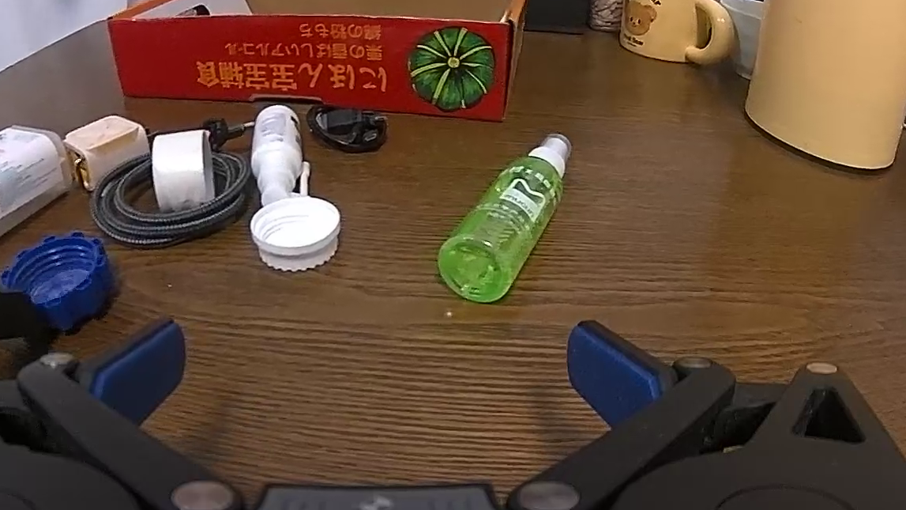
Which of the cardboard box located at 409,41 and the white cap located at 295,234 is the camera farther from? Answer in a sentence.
Of the cardboard box located at 409,41 and the white cap located at 295,234, the one farther from the camera is the cardboard box.
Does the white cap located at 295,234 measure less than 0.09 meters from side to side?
yes
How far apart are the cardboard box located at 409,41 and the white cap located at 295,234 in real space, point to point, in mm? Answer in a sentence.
distance from the cardboard box located at 409,41 to the white cap located at 295,234 is roughly 184 millimeters
